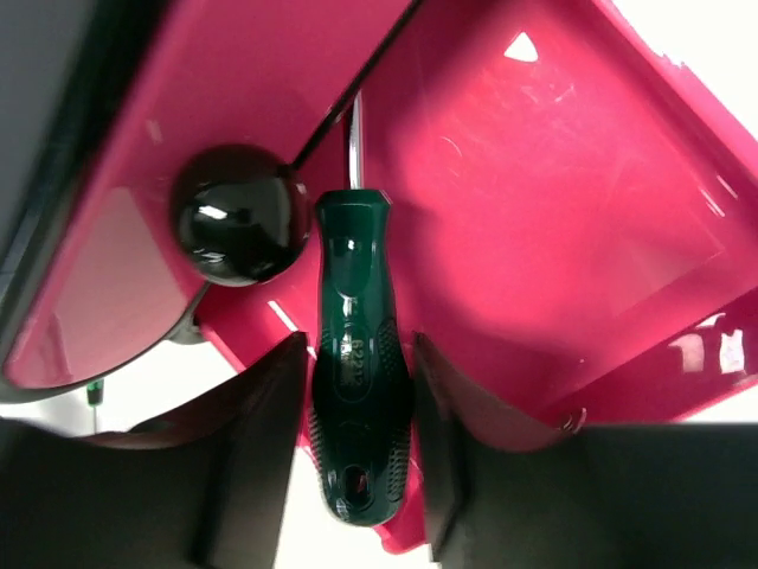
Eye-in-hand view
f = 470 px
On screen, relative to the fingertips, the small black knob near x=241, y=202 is higher.
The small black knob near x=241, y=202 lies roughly 7 centimeters from the fingertips.
